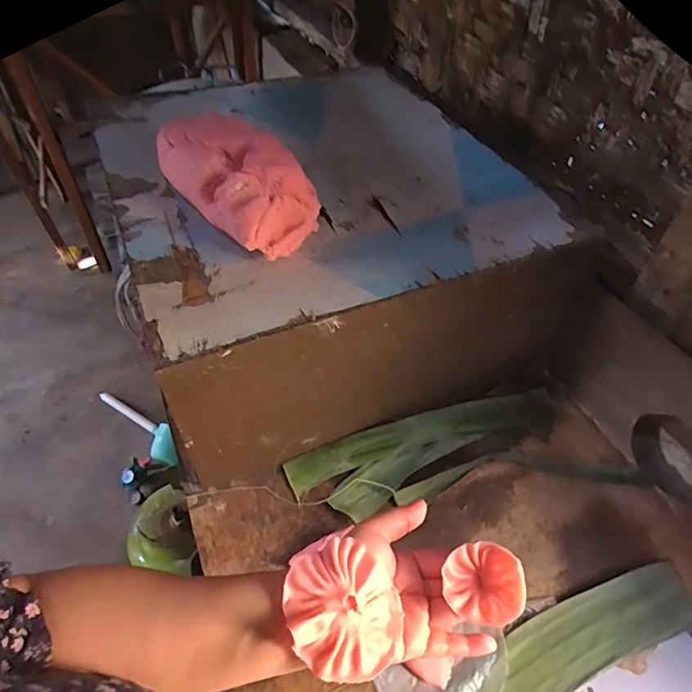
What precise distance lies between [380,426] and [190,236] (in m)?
0.340

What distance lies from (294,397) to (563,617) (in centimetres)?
37.1

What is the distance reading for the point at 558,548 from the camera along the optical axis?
569 millimetres

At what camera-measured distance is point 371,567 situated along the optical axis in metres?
0.316

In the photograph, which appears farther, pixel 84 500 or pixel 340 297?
pixel 84 500

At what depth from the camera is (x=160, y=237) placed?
1.750 ft

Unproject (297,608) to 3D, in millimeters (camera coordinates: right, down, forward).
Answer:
(-30, 162, 300)

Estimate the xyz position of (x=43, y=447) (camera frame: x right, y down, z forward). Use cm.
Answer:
(-93.0, 31.3, 150.1)

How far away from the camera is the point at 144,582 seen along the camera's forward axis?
1.050ft

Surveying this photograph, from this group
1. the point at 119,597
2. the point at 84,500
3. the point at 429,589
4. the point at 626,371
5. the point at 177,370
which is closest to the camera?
the point at 119,597

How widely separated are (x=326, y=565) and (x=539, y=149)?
820 millimetres

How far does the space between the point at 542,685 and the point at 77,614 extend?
43.7 cm

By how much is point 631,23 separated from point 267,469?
75.6cm

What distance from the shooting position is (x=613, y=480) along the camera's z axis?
63.0cm

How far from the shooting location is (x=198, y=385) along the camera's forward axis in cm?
45.9

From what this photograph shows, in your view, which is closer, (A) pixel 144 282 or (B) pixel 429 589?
(B) pixel 429 589

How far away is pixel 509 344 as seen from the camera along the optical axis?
2.088 feet

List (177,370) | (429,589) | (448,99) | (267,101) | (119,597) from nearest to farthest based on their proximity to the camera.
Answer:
1. (119,597)
2. (429,589)
3. (177,370)
4. (267,101)
5. (448,99)

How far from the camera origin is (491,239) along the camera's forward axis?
1.852 feet

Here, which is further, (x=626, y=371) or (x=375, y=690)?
(x=626, y=371)

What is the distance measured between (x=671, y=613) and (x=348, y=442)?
39.9cm

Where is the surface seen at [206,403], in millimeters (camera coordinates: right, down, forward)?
(-139, 57, 486)

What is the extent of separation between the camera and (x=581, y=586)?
0.541 metres
